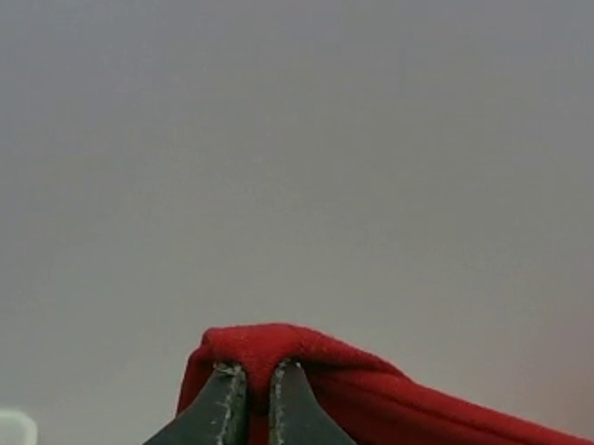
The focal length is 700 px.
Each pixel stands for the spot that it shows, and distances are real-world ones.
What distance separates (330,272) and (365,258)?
45mm

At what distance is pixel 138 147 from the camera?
698 millimetres

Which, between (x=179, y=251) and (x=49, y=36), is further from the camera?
(x=179, y=251)

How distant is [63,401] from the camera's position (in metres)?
0.821

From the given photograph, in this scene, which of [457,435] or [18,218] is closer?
[457,435]

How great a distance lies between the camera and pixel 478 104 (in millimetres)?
757

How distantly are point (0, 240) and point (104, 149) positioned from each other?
5.78 inches

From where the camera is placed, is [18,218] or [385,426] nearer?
[385,426]

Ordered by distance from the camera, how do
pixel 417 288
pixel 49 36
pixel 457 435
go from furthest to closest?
1. pixel 417 288
2. pixel 49 36
3. pixel 457 435

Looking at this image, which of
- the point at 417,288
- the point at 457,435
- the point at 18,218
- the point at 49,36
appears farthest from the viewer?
the point at 417,288

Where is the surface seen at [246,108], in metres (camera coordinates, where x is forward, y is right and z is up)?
(0.703, -0.051, 0.112)

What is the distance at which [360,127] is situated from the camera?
739 mm

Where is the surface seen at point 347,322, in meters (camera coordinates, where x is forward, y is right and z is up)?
(0.859, 0.063, -0.125)

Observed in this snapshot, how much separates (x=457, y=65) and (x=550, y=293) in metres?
0.354

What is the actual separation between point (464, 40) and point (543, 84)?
0.112m

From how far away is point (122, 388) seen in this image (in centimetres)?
83.1

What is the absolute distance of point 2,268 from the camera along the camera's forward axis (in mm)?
725

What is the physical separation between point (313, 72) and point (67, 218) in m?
0.291

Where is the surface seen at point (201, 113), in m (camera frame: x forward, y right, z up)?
(0.696, -0.094, 0.106)

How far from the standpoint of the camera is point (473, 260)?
2.805 ft

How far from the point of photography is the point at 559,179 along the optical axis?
0.828 meters

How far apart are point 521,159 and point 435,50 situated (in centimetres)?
17.5

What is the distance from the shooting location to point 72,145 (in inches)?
26.86
